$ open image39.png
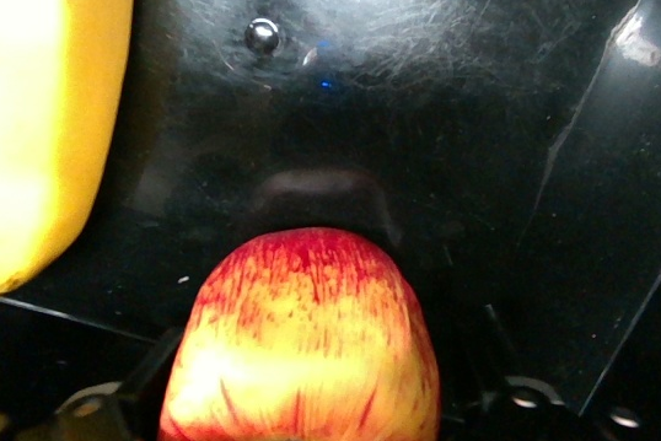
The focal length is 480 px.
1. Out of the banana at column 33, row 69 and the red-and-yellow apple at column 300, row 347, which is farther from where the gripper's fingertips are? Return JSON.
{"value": "banana"}
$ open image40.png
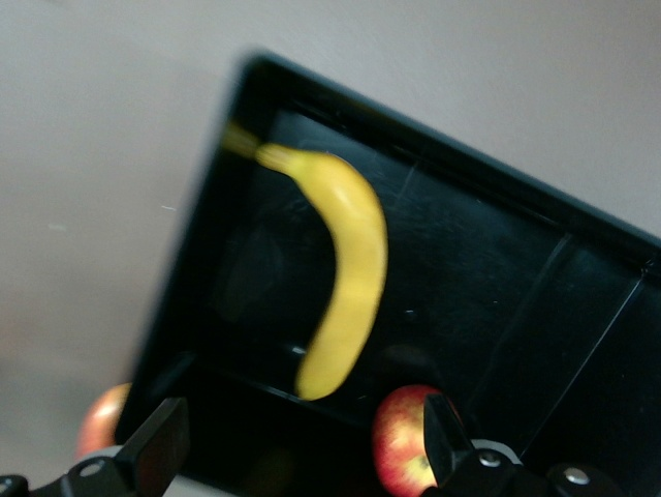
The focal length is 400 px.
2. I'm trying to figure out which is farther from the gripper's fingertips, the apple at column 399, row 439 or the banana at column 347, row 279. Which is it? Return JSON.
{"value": "apple"}
